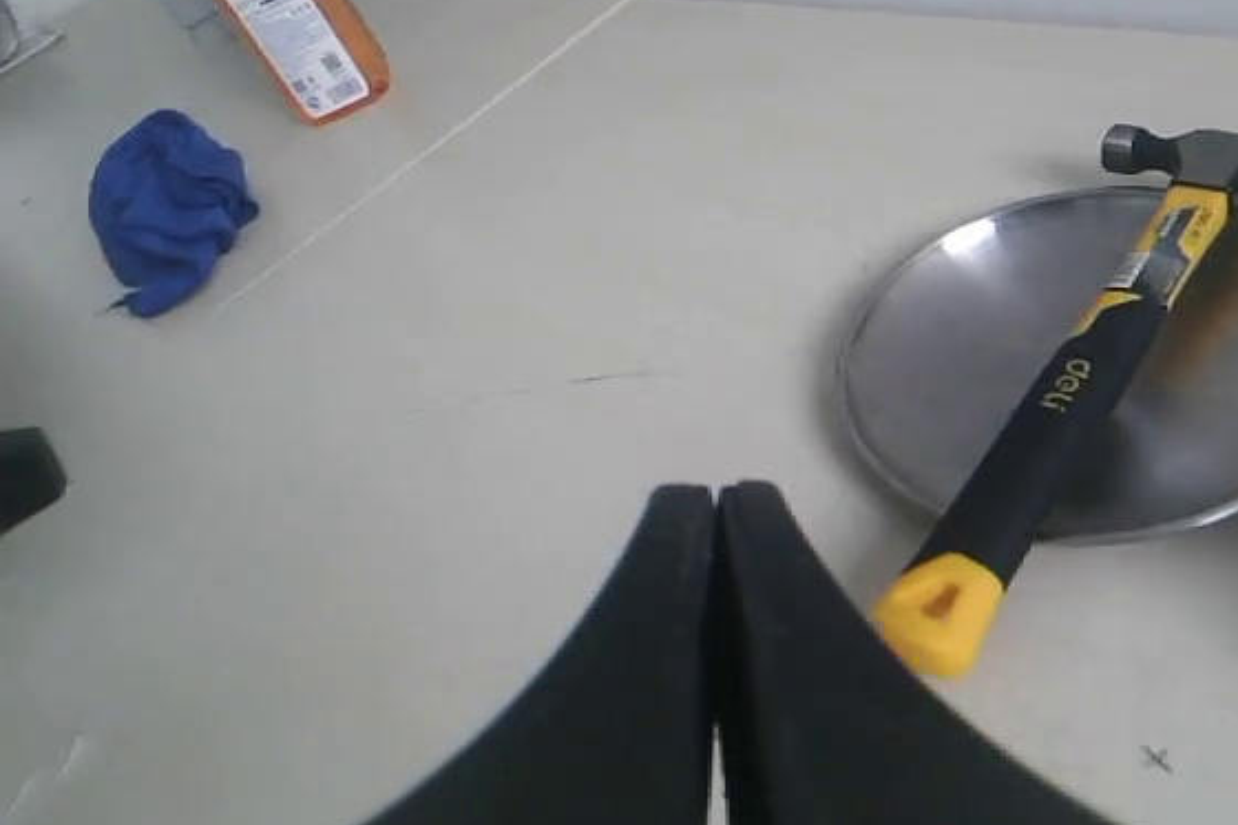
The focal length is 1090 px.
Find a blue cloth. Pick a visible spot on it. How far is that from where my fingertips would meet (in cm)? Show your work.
Where the fingertips would meet: at (718, 566), depth: about 12.0 cm
Blue cloth: at (169, 197), depth: about 86.2 cm
Ahead = object depth - fingertip depth = 86.2 - 12.0 = 74.2 cm
Right of the fingertips: about -42.1 cm
Down from the fingertips: about -8.3 cm
Straight-line distance = sqrt(ahead^2 + right^2 + down^2) = sqrt(74.2^2 + (-42.1)^2 + (-8.3)^2) = 85.7 cm
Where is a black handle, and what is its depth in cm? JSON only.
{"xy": [1048, 436], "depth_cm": 39.4}
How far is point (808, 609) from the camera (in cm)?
8.9
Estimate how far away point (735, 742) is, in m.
0.096
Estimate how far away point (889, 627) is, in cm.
36.1
